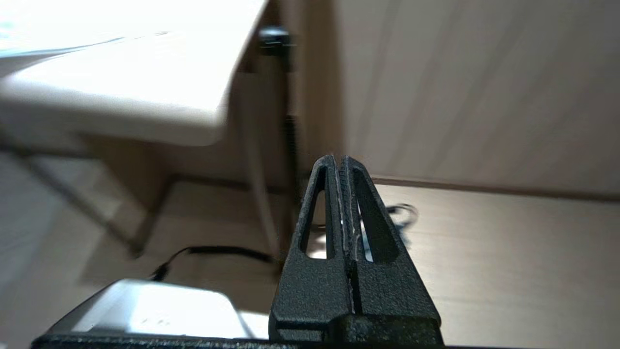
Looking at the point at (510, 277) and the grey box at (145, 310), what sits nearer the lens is the grey box at (145, 310).
